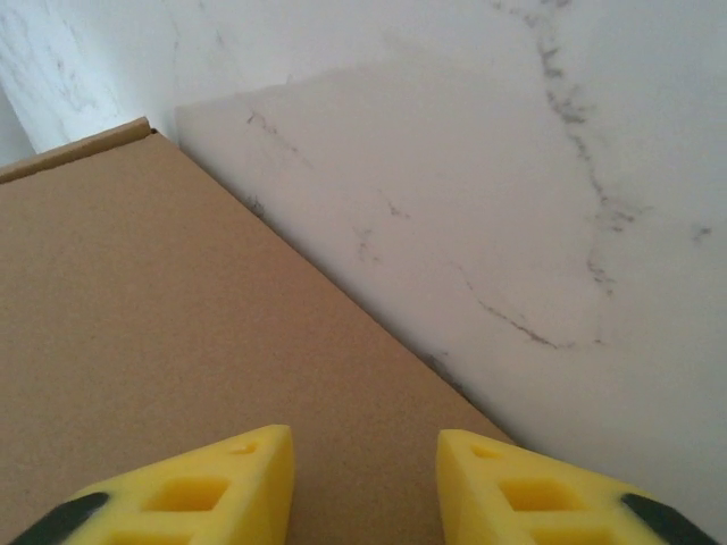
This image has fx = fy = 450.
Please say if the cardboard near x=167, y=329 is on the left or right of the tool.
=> left
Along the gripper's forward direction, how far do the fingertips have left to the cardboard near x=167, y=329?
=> approximately 3.3 cm
